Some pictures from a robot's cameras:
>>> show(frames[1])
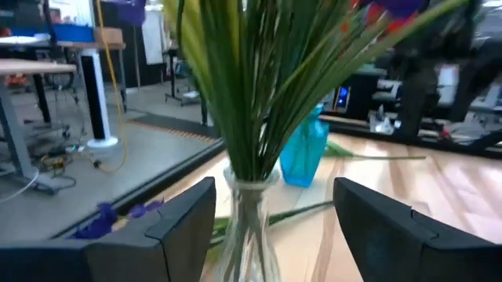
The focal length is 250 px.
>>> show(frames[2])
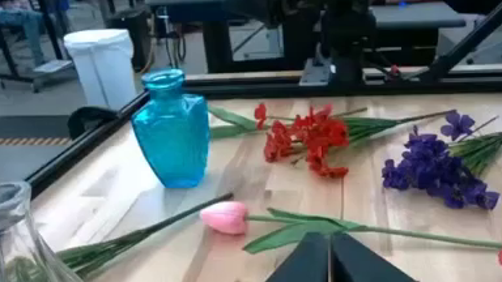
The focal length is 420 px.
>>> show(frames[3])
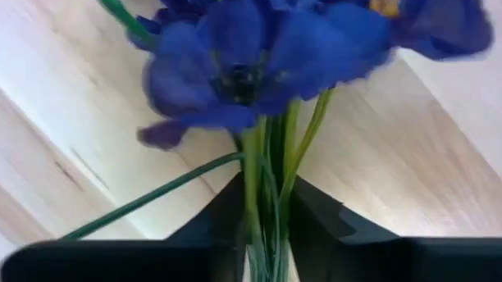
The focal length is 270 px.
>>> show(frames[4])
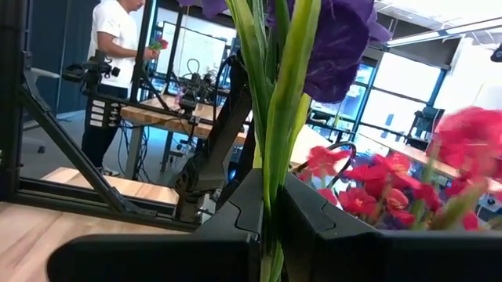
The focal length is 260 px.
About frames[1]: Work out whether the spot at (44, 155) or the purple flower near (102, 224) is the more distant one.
The spot at (44, 155).
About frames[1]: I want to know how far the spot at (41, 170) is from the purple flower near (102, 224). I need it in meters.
2.49 m.
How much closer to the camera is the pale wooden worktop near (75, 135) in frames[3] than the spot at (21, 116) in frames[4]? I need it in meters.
0.35 m.
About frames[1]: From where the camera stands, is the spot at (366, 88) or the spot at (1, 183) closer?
The spot at (366, 88).
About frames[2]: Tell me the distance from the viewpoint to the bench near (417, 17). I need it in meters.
1.01 m.
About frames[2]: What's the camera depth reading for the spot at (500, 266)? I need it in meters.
0.31 m.
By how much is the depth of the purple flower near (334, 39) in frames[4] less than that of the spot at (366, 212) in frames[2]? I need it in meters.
0.32 m.
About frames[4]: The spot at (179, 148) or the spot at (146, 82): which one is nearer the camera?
The spot at (146, 82).
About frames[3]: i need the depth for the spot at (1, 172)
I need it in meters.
0.14 m.
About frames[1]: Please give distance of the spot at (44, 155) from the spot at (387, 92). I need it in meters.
2.81 m.
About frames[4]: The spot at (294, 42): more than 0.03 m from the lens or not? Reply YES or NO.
YES.
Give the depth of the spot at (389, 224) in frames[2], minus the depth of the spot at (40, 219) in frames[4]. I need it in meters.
-0.10 m.
